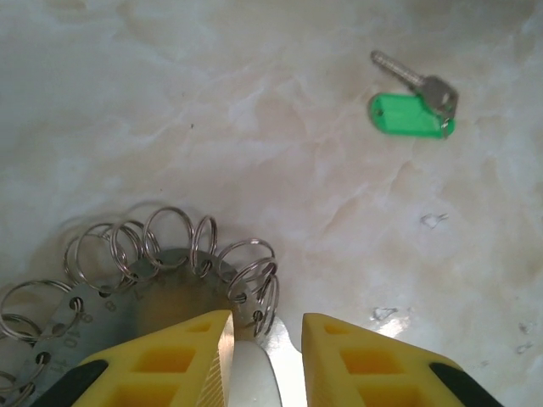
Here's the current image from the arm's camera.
Question: Pixel (x=215, y=158) and pixel (x=499, y=143): which is further from the camera?
Answer: Pixel (x=499, y=143).

Question: which is nearer, pixel (x=533, y=189) or pixel (x=209, y=188)
Answer: Pixel (x=209, y=188).

Question: Checking: how far is pixel (x=451, y=38) from my camera right now, in cm?
Answer: 18.8 centimeters.

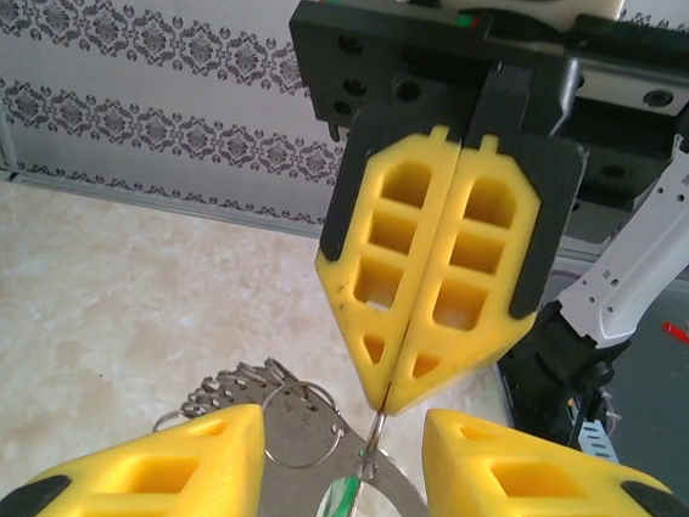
Question: Pixel (x=654, y=207) and pixel (x=228, y=204): which is further from the camera?
Answer: Pixel (x=228, y=204).

Question: which is nearer, pixel (x=559, y=6) or pixel (x=195, y=118)
Answer: Pixel (x=559, y=6).

Question: Checking: how far is pixel (x=392, y=264) from my camera right now, in cm?
Answer: 10.8 centimeters.

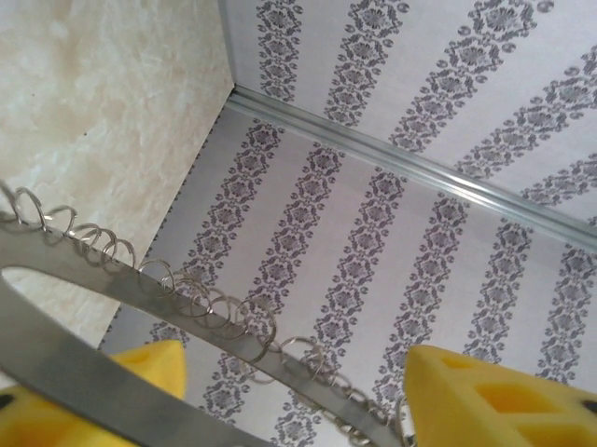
Question: Pixel (x=251, y=31) and pixel (x=298, y=167): which is further from the camera?
Answer: Pixel (x=298, y=167).

Question: which is nearer, pixel (x=400, y=92) or pixel (x=144, y=167)
Answer: Pixel (x=144, y=167).

Question: Checking: how far is pixel (x=402, y=366) from my camera right now, in cm?
Answer: 65.5 centimeters.

